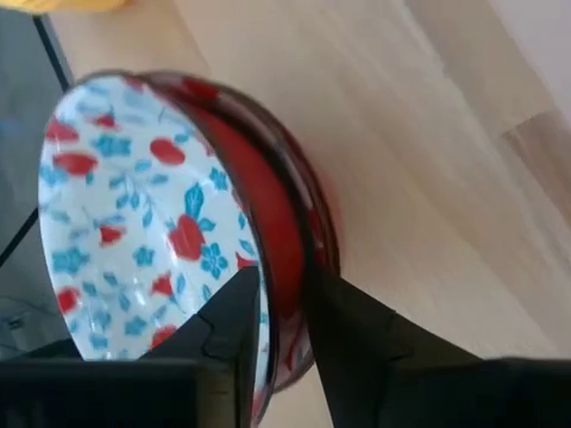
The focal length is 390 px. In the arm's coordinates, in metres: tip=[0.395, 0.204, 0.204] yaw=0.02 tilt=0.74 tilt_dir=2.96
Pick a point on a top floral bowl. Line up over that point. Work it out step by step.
Top floral bowl: at (142, 214)
Spot straight below the gripper: (378, 240)
Error right in the picture ≈ -0.077 m
Error up in the picture ≈ 0.010 m
Picture right, in the arm's axes = (cos(yaw), sin(yaw)) = (cos(0.02), sin(0.02)) = (1.000, 0.020)
Picture up, in the arm's axes = (-sin(yaw), cos(yaw)) = (-0.020, 1.000)
Move = error right × picture right + error up × picture up = -0.077 × (1.000, 0.020) + 0.010 × (-0.020, 1.000) = (-0.077, 0.008) m
Target = tip + move = (0.395, 0.204) + (-0.077, 0.008) = (0.318, 0.212) m
Length of the move = √((-0.077)² + 0.008²) = 0.077 m
Lined up before the move (within 0.02 m)? 0.077 ≥ 0.02, so no
